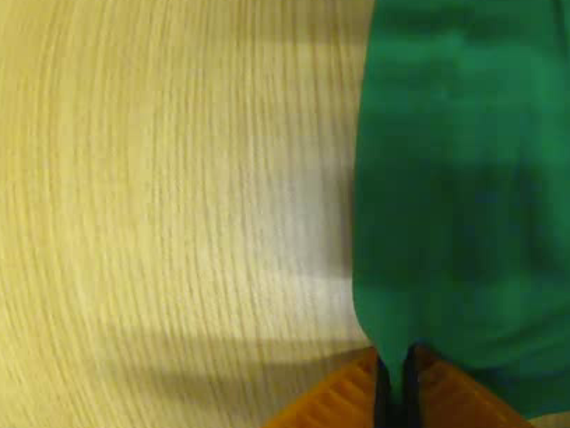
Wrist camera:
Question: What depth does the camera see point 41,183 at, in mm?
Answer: 147 mm

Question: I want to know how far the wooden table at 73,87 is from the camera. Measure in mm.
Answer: 142 mm

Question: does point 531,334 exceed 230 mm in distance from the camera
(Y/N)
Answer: N

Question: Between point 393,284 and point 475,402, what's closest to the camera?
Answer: point 475,402

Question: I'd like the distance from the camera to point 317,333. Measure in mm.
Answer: 137 mm

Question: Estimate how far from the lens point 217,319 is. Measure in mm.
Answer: 140 mm

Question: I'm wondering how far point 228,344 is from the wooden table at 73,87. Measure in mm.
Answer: 112 mm

